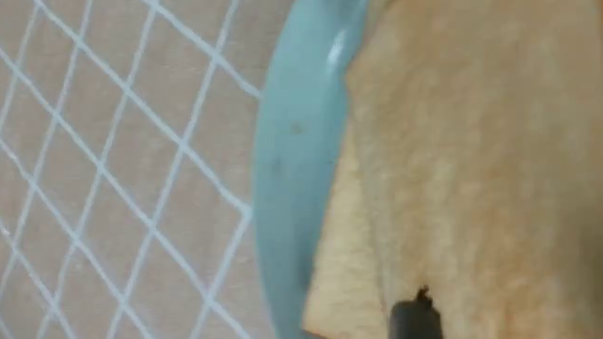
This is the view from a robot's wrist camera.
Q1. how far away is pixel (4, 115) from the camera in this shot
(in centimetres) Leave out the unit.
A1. 46.4

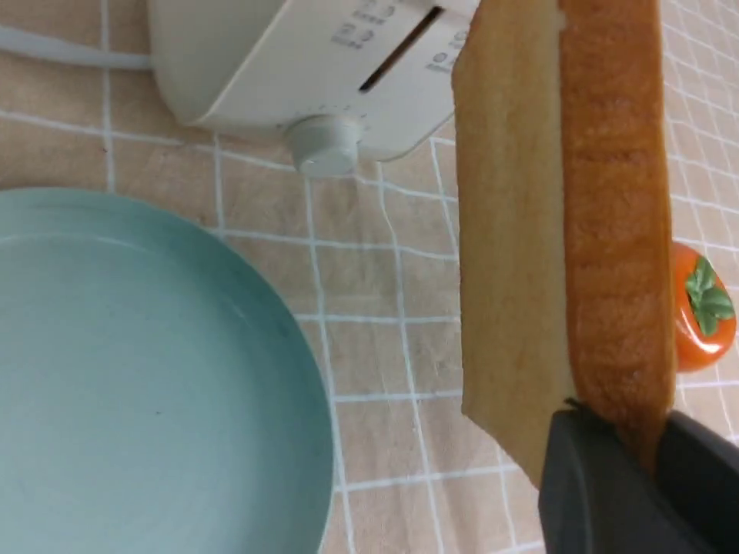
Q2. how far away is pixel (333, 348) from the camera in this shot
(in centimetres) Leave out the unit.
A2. 33.7

